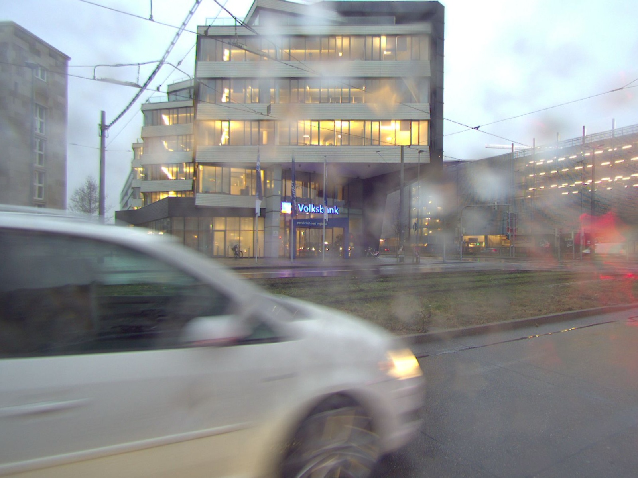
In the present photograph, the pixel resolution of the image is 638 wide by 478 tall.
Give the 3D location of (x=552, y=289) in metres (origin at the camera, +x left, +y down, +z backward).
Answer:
(-6.99, 1.46, -11.36)

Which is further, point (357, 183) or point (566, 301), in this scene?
point (357, 183)

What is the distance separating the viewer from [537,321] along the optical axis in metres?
7.33

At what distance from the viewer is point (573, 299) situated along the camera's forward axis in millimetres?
9252

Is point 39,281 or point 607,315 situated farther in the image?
point 607,315

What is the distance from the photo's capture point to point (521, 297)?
9.60 metres

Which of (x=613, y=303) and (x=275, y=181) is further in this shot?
(x=275, y=181)

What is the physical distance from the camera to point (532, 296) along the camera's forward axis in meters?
10.0

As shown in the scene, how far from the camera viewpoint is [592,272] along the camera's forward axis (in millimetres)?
18538

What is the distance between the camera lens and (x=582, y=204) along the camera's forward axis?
76.4 metres

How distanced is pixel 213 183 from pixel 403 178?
17336 mm

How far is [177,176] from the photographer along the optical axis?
179 feet

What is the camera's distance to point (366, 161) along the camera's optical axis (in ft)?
116

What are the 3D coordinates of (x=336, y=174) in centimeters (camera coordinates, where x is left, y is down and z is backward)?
(-192, -662, -4211)

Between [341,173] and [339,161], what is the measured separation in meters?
6.67

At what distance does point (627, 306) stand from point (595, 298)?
68 cm

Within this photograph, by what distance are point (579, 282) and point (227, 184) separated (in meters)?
30.2

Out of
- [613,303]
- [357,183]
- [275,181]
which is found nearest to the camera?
[613,303]

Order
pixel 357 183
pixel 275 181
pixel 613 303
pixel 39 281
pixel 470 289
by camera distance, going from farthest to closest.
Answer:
1. pixel 357 183
2. pixel 275 181
3. pixel 470 289
4. pixel 613 303
5. pixel 39 281

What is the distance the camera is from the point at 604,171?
239ft

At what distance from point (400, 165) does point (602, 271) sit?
627 inches

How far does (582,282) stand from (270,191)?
89.2ft

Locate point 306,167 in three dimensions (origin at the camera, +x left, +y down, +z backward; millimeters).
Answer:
(1219, -6732, -38414)
